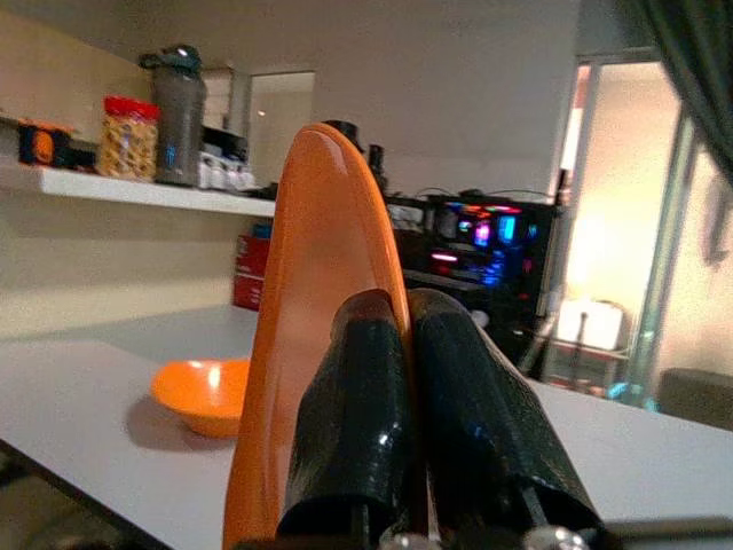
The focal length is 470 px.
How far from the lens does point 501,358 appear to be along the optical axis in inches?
2.79

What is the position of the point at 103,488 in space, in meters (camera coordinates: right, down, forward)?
(-0.242, 0.202, 0.429)

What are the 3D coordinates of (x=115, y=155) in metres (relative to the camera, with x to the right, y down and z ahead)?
(-0.481, -0.221, 0.889)

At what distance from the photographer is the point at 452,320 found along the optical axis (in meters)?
0.076

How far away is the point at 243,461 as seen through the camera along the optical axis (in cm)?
20.4

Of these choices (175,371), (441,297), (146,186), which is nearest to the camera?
(441,297)

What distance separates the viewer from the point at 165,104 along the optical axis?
3.207ft

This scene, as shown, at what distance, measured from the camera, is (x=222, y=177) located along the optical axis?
1.196 meters

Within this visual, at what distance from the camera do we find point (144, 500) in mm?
423

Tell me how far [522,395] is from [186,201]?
3.200 ft

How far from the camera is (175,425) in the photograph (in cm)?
54.9

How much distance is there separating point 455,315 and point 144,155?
0.982 metres

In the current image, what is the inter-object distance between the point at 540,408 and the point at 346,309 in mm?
34

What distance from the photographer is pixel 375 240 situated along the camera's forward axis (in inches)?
3.85

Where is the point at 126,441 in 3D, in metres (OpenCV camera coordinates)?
(-0.261, 0.187, 0.506)

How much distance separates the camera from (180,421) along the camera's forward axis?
0.563 metres

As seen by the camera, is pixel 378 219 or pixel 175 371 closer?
pixel 378 219

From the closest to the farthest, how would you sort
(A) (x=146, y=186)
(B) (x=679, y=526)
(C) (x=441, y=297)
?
(B) (x=679, y=526)
(C) (x=441, y=297)
(A) (x=146, y=186)

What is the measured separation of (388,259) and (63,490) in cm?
49.0

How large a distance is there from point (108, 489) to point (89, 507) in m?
0.019

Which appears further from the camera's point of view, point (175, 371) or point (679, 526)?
point (175, 371)

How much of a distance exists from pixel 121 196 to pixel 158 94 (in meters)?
0.276
